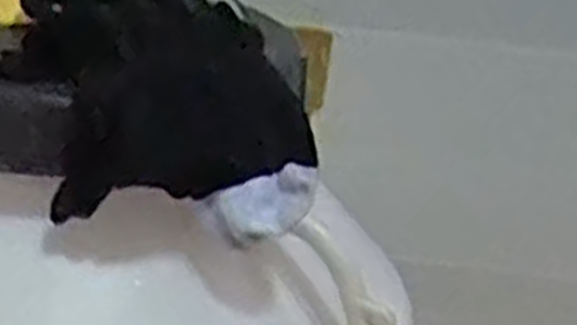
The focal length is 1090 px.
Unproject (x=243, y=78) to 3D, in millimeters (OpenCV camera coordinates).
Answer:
(-24, -44, 576)

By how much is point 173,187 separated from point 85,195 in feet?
0.146

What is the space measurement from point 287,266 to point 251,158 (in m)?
0.102

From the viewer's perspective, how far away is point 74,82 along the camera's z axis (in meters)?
0.539

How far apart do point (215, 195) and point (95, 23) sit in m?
0.107

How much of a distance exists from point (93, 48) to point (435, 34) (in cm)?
46.1

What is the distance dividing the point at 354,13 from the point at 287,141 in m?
0.424

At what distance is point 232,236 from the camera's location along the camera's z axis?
56.3 cm

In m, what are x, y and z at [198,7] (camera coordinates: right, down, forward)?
(-0.049, -0.084, 0.590)

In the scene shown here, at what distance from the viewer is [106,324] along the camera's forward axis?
558 millimetres

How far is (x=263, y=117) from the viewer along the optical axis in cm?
57.8

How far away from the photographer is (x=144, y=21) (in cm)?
55.4

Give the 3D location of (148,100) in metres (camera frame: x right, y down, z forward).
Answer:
(-0.071, -0.031, 0.554)

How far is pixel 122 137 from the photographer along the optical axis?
0.548 meters

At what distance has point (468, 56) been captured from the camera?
3.062 feet

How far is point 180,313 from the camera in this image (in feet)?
1.862

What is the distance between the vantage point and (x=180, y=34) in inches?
22.12

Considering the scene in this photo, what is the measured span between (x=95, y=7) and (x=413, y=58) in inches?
17.90
